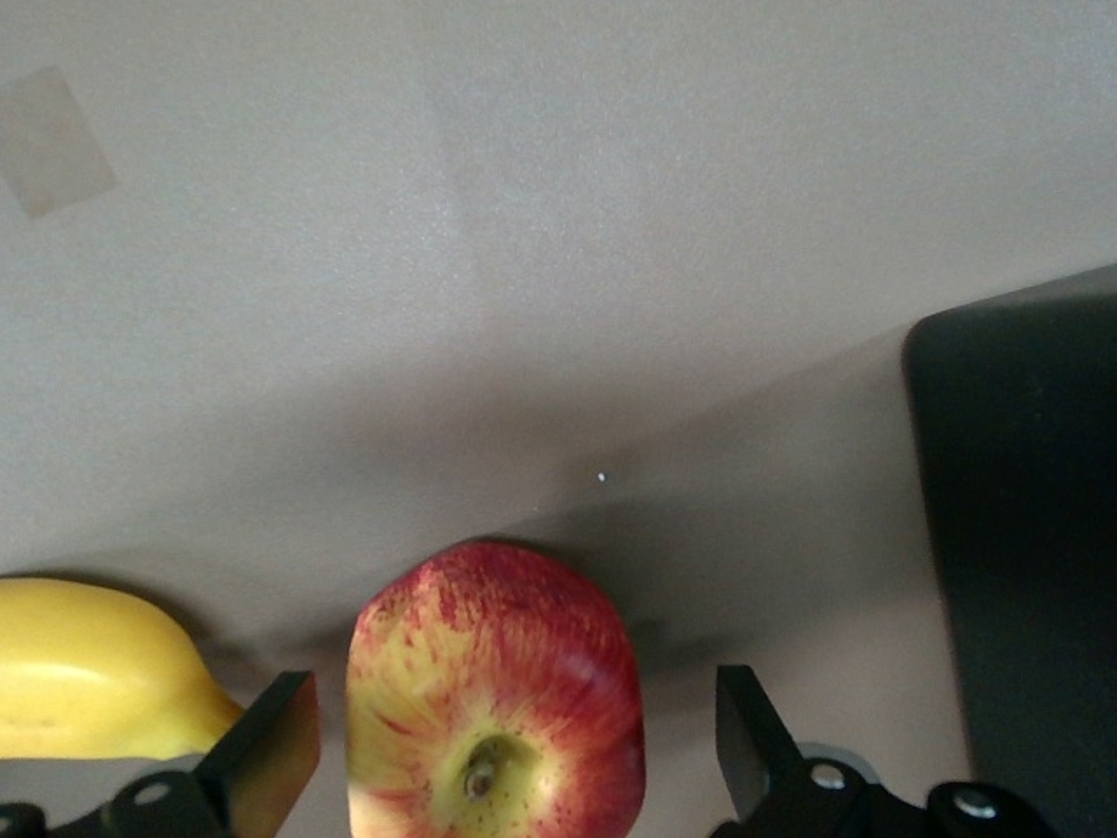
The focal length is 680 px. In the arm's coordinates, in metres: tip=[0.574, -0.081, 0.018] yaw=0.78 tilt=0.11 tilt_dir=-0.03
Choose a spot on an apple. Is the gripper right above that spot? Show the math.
Apple: at (493, 699)
Going straight down, the gripper lands at: (521, 682)
Gap right in the image ≈ -0.005 m
Gap up in the image ≈ 0.015 m, after correcting for the viewing angle (in raw pixels, the point is below the landing spot)
Image right, in the arm's axes = (cos(yaw), sin(yaw)) = (cos(0.78), sin(0.78)) = (0.711, 0.703)
Image up, in the arm's axes = (-sin(yaw), cos(yaw)) = (-0.703, 0.711)
Move = gap right × image right + gap up × image up = -0.005 × (0.711, 0.703) + 0.015 × (-0.703, 0.711) = (-0.014, 0.007) m
New position = tip + move = (0.574, -0.081) + (-0.014, 0.007) = (0.560, -0.074) m
Distance to move = √((-0.014)² + 0.007²) = 0.016 m
Lined up (within 0.02 m)? 0.016 < 0.02, so yes
